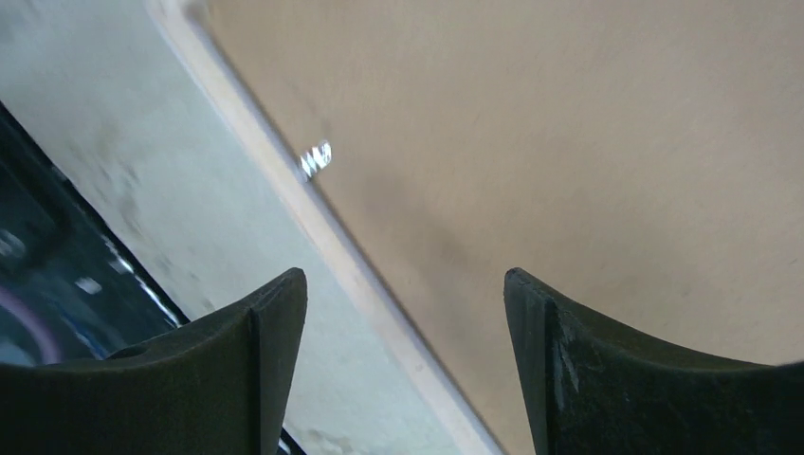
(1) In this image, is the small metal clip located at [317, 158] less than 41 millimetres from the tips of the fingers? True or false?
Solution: false
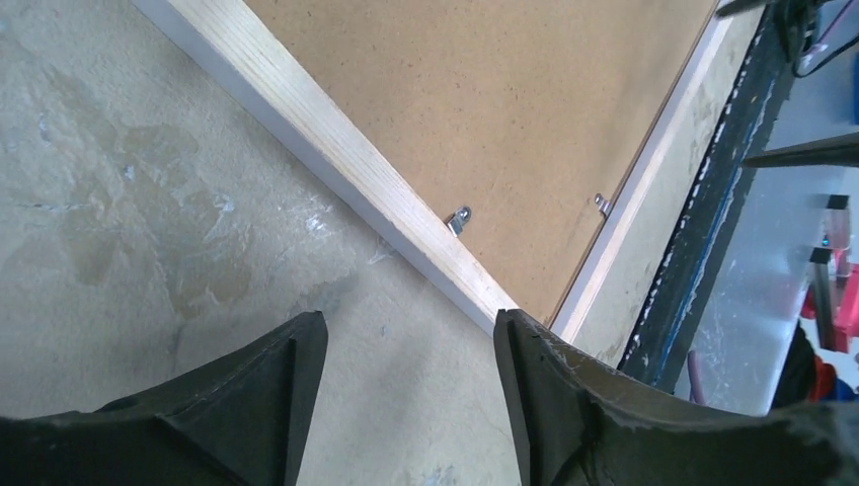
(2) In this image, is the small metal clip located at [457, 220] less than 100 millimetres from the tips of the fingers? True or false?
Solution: true
